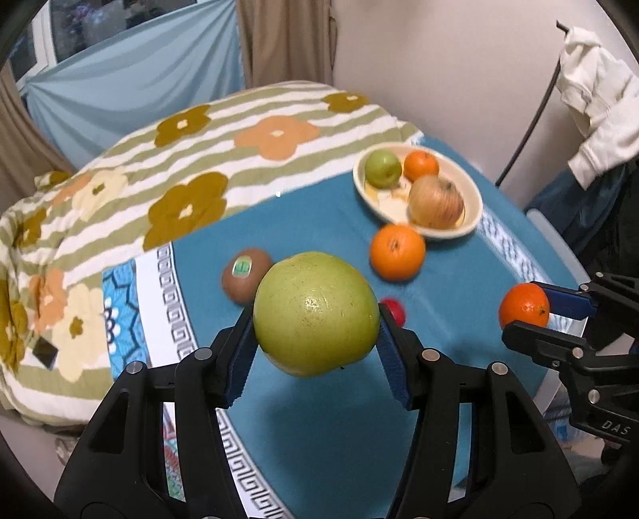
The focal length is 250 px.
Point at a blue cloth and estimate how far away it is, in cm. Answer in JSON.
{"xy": [439, 338], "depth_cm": 22.5}
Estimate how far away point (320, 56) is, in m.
1.152
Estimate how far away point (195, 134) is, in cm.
80.0
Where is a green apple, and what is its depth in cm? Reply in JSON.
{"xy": [316, 313], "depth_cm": 8.2}
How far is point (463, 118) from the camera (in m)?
0.749
